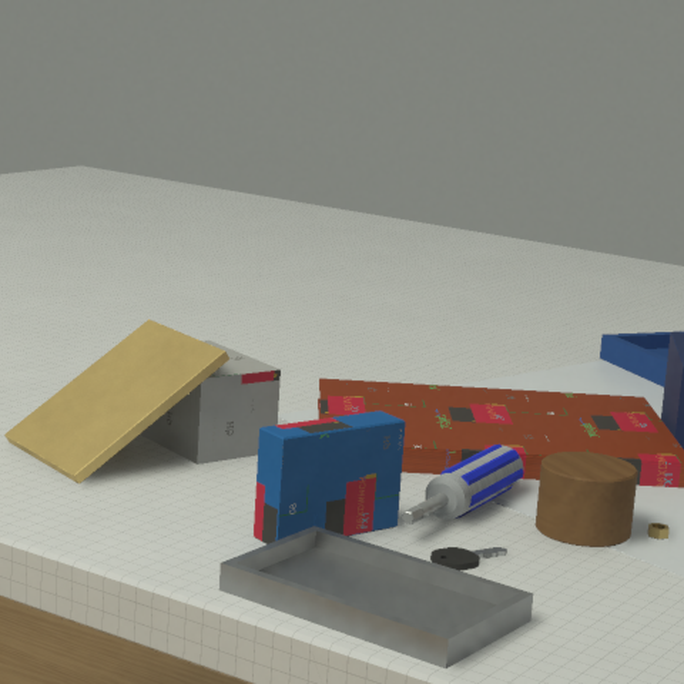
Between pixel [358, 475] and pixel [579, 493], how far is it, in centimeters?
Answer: 10.7cm
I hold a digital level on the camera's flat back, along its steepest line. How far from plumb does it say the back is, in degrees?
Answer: 13 degrees
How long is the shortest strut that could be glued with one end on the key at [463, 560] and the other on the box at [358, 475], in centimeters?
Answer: 3.9cm
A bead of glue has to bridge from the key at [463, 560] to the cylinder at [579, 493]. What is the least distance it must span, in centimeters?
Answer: 3.3cm
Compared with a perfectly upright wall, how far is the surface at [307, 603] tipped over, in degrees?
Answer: 0 degrees
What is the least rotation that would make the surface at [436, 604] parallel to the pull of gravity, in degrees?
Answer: 90 degrees
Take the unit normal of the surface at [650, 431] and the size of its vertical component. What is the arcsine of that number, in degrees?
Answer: 90 degrees
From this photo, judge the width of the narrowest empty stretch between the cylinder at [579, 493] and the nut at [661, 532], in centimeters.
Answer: 0.9cm
